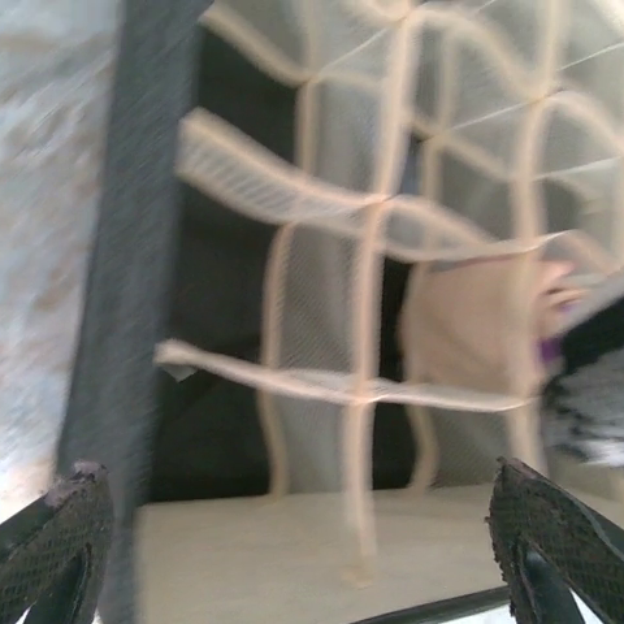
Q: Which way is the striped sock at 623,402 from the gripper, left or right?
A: Right!
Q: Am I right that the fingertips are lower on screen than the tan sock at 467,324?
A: Yes.
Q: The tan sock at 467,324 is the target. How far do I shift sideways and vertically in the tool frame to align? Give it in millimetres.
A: Move 78 mm right and 40 mm down.
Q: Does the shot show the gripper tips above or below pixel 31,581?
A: The gripper tips appear above pixel 31,581 in the shot.
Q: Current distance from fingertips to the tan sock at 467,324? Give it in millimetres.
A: Close to 164 mm.
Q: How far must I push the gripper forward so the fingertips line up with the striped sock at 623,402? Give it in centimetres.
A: Looks like 2.9 cm.
